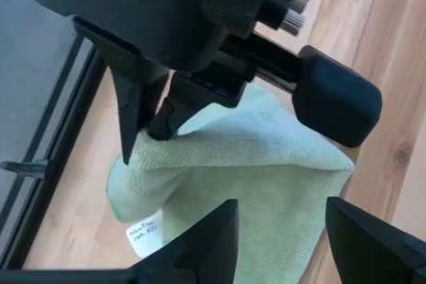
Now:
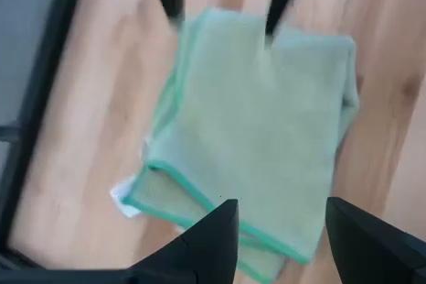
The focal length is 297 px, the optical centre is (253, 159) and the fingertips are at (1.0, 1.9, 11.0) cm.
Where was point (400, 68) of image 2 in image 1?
[393, 137]
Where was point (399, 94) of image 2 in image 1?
[392, 160]
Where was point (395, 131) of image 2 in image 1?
[388, 192]
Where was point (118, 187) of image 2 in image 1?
[134, 227]
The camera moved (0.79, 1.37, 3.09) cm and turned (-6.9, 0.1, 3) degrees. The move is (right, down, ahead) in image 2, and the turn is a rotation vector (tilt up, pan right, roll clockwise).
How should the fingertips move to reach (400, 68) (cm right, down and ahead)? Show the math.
Same point in image 1: (393, 137)
Lens distortion: small
With the camera's turn undone = (393, 137) rotated by (6.9, -0.1, -3) degrees = (393, 93)
Shift in y = 93 - 68 = 25 px
Pixels from centre = 93 - 159 = -66 px
Depth = (focal length * move down - pixels from centre * move ahead) / shift = (297 * 1.37 - (-66) * 3.09) / 25 = (406.89 - (-203.94)) / 25 = 610.83 / 25 = 24.4 cm
Right of the camera: about 12.2 cm
Down from the camera: about -7.6 cm
From the fingertips = (right, down, depth) - fingertips = (12.2, -7.6, 24.4) - (1.0, 1.9, 11.0) = (11.2, -9.5, 13.4) cm
Is that point where the fingertips would close? no
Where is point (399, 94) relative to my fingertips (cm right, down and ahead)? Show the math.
Same point in image 1: (392, 160)
Lens distortion: small
With the camera's turn undone = (392, 160) rotated by (6.9, -0.1, -3) degrees = (391, 117)
Shift in y = 117 - 94 = 23 px
Pixels from centre = 117 - 159 = -42 px
Depth = (focal length * move down - pixels from centre * move ahead) / shift = (297 * 1.37 - (-42) * 3.09) / 23 = (406.89 - (-129.78)) / 23 = 536.67 / 23 = 23.3 cm
Right of the camera = (x - centre x) * depth / focal length = (399 - 253) * 23.3 / 297 = 11.5 cm
Down from the camera = (y - centre y) * depth / focal length = (94 - 159) * 23.3 / 297 = -5.1 cm
From the fingertips = (right, down, depth) - fingertips = (11.5, -5.1, 23.3) - (1.0, 1.9, 11.0) = (10.5, -7.0, 12.3) cm
Is that point where the fingertips would close? no
